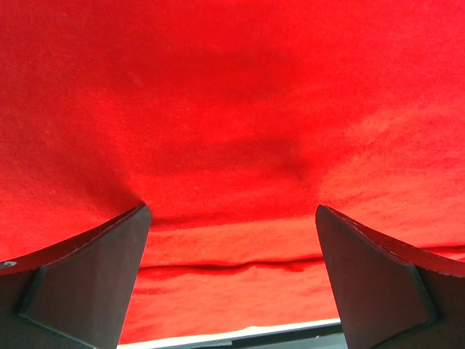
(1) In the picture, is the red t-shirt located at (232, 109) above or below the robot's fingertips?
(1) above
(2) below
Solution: (1) above
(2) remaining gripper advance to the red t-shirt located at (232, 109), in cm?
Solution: 1.3 cm
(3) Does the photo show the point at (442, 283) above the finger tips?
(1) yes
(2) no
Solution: (2) no
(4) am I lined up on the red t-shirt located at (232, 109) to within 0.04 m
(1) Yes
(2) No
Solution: (2) No
